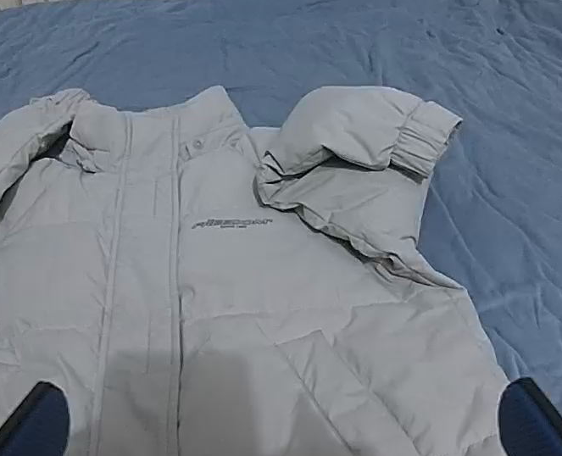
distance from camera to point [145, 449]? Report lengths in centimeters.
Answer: Roughly 29.3 cm
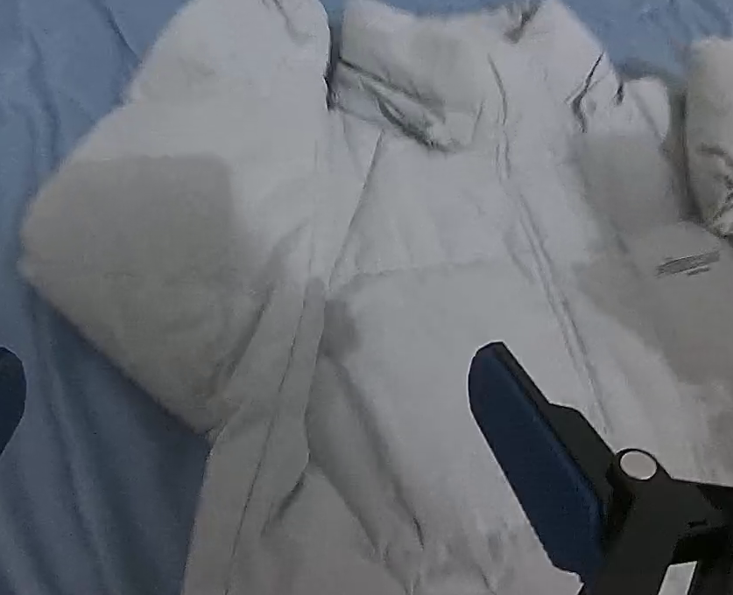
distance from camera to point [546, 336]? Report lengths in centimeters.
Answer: Roughly 26.8 cm
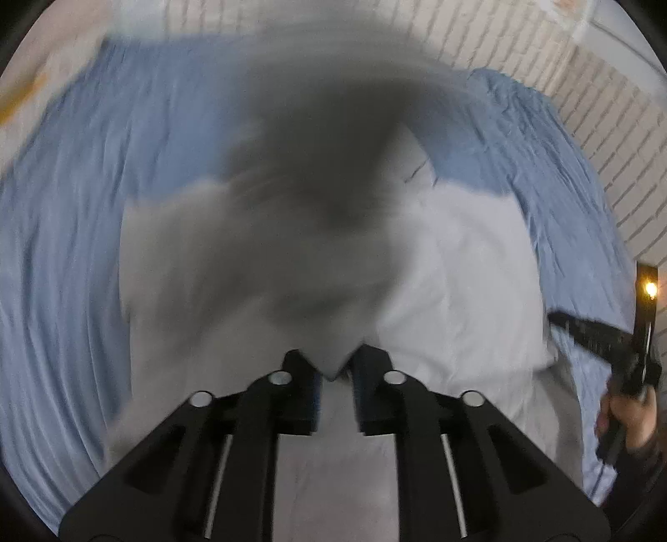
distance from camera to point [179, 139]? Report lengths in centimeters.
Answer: Roughly 30.7 cm
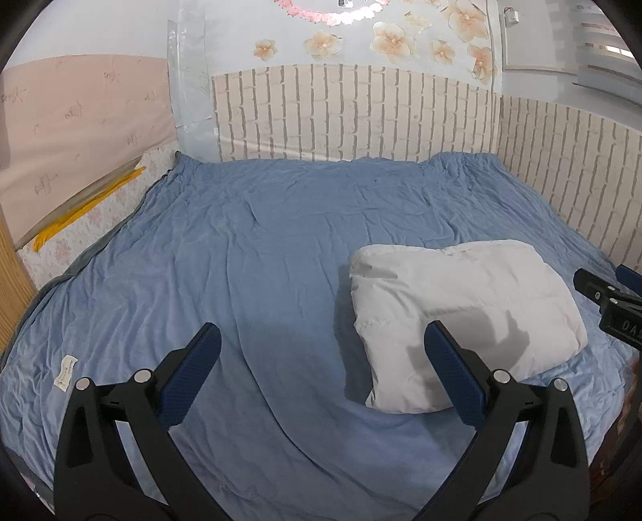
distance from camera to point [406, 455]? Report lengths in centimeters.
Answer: Roughly 24.5 cm
